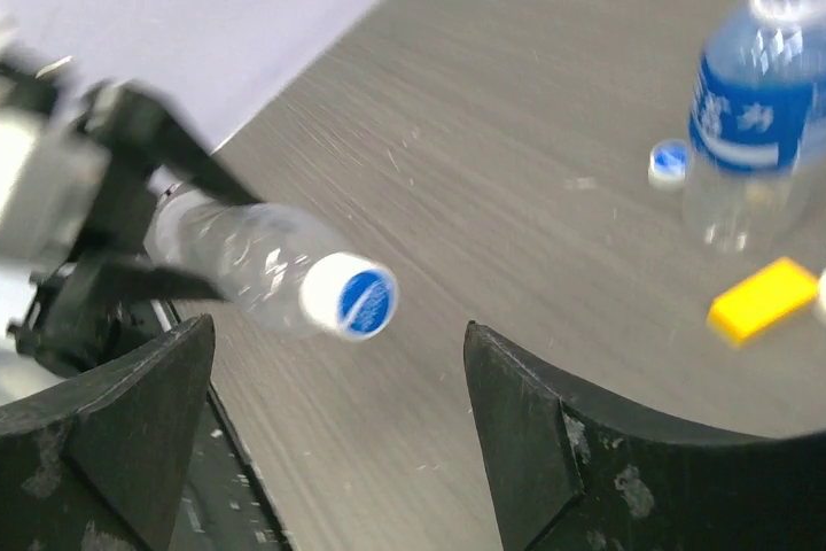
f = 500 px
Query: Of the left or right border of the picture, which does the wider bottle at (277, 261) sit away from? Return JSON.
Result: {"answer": "right"}
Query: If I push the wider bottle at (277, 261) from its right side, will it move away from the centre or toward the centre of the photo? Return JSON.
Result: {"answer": "away from the centre"}
